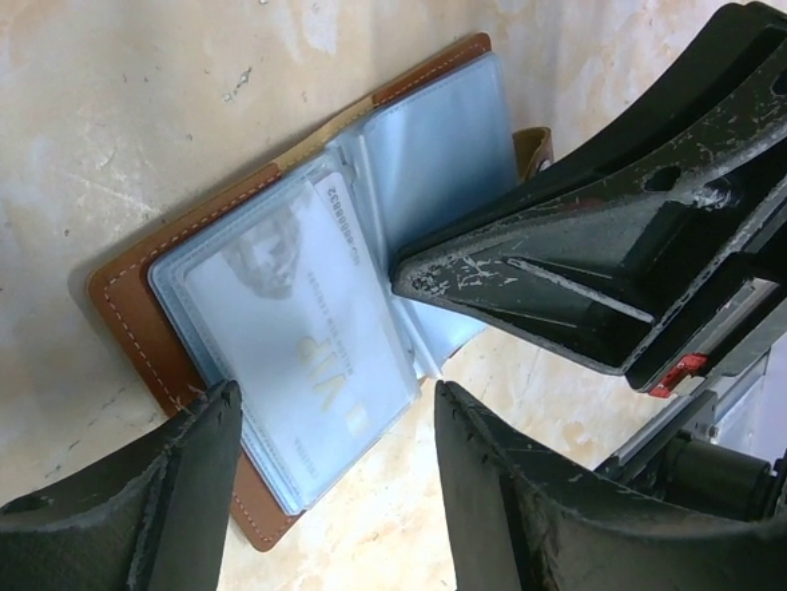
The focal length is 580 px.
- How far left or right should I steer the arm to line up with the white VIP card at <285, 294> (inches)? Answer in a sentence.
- Taken left-right from the claw, the white VIP card at <285, 294> is located 0.5 inches left.
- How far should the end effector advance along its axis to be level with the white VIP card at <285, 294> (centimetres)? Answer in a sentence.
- To be level with the white VIP card at <285, 294>, the gripper must still advance 2.6 centimetres.
